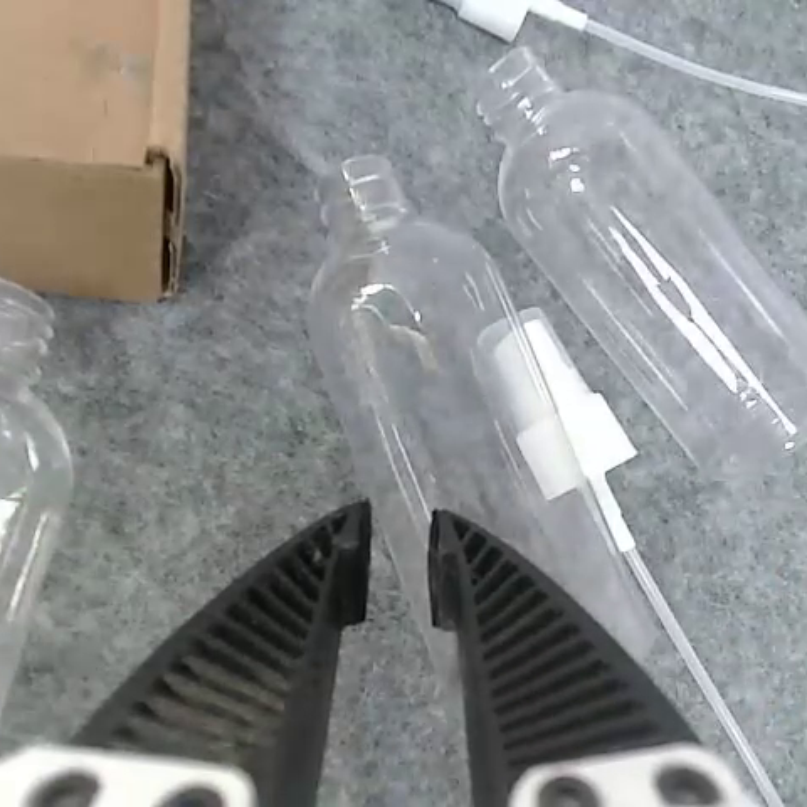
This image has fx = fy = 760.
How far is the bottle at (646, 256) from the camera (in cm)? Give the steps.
True span: about 13.1 cm
Edges: (494, 65), (796, 445)
Apparent span = sqrt((796 - 494)^2 + (445 - 65)^2) = 485 px
Depth = focal length * true span / apparent span = 760 * 13.1 / 485 = 20.5 cm
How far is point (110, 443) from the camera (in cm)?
15.1
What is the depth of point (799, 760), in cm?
17.9
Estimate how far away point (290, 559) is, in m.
0.115
